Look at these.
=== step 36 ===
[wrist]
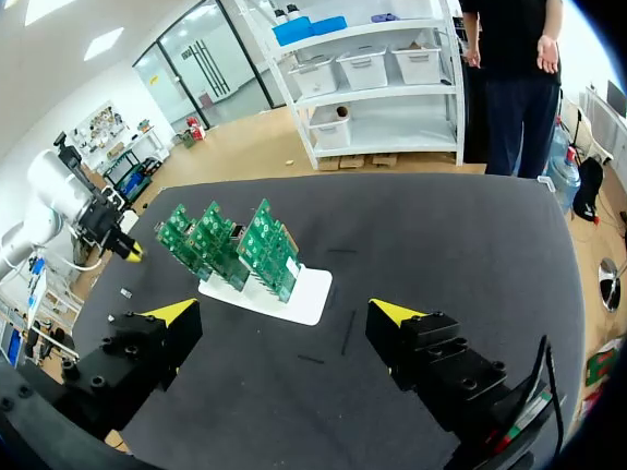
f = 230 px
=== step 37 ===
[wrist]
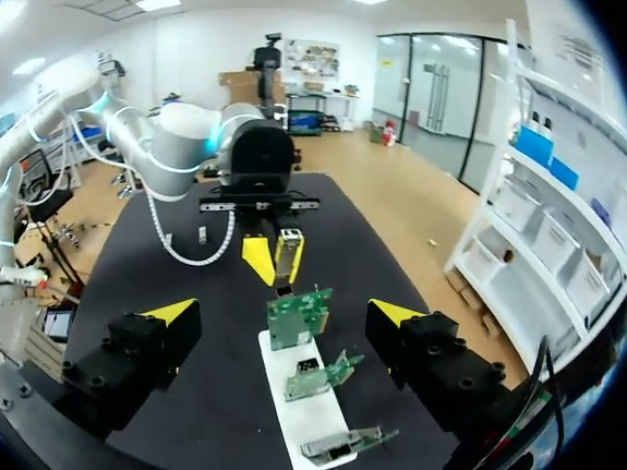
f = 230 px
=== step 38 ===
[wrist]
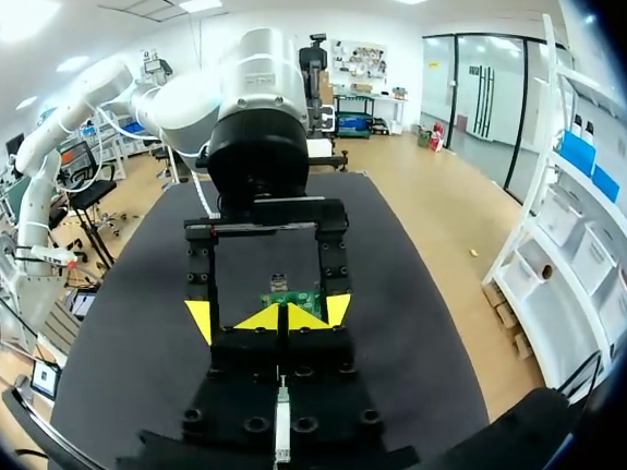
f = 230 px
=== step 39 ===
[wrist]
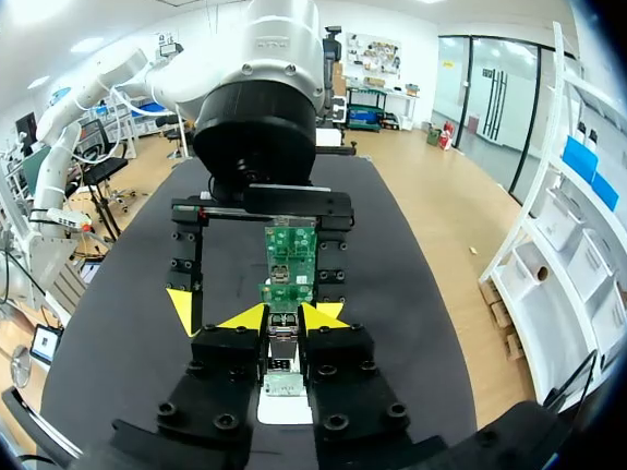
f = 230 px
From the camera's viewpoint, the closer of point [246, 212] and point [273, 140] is point [273, 140].
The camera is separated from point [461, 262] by 1.4m.
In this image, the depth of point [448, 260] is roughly 1.4m.
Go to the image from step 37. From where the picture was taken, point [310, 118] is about 3.5m away.
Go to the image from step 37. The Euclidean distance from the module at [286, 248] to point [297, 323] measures 0.1m.
